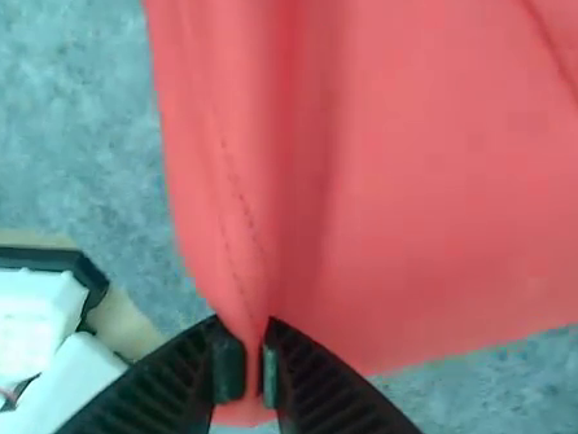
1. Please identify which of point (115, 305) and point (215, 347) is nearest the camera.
point (215, 347)
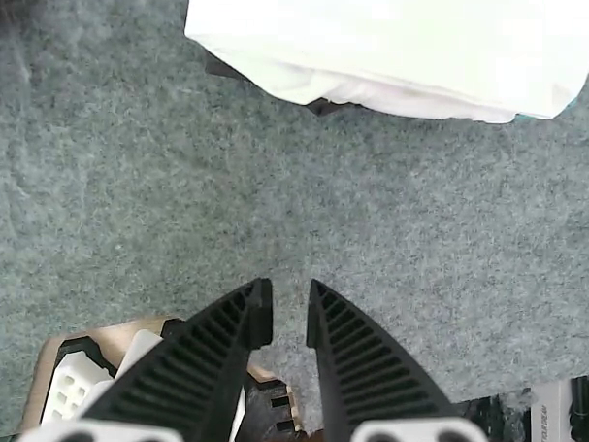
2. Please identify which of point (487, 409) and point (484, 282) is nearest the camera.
point (484, 282)
